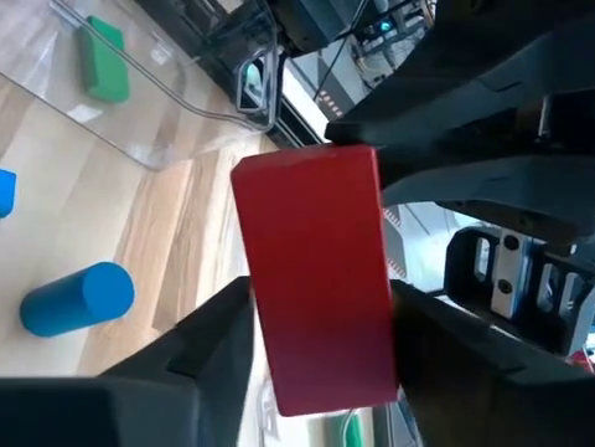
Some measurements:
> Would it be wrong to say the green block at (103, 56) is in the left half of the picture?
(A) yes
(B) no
(B) no
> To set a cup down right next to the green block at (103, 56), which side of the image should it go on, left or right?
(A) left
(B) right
(A) left
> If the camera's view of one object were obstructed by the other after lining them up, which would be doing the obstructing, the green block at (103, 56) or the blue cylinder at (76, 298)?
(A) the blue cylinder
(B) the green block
(A) the blue cylinder
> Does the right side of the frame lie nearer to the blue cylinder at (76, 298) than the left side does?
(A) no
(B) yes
(A) no
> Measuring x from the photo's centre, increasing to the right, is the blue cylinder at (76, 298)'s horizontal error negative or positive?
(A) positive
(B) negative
(B) negative
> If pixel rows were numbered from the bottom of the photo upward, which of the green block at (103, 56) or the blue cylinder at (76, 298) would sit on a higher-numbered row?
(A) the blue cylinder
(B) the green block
(B) the green block
